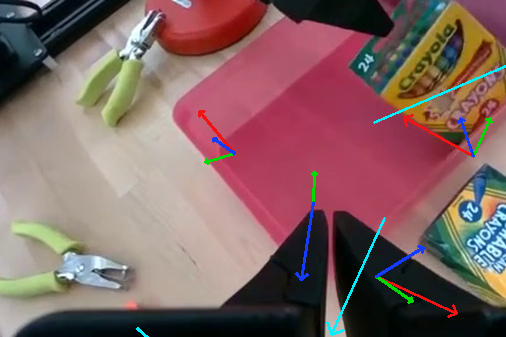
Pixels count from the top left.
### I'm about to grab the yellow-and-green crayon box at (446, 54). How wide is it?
~9.6 centimetres

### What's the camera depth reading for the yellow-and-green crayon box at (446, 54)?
~25.8 centimetres

